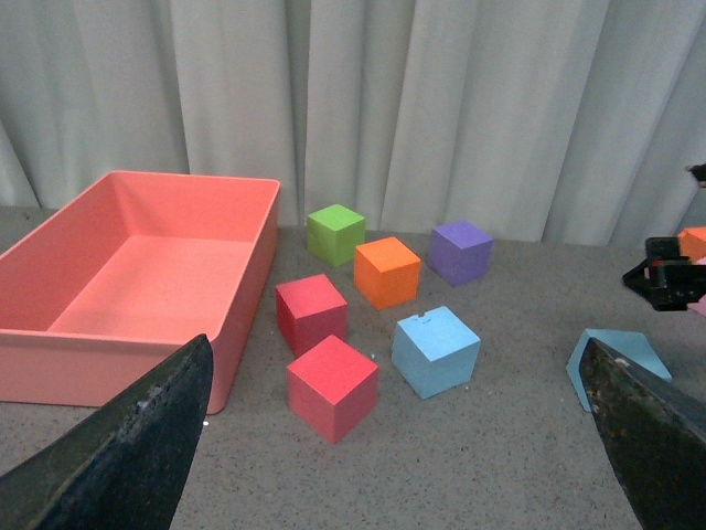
<question>Which edge should a side-to-side scan start from, right or left, if the pink cube at pixel (332, 381) is meant to come after the purple cube at pixel (459, 247)?</question>
<answer>Right</answer>
<question>Which arrow key, left or right, moves a cursor on this image from the purple cube at pixel (459, 247) toward the pink cube at pixel (332, 381)?</question>
<answer>Left</answer>
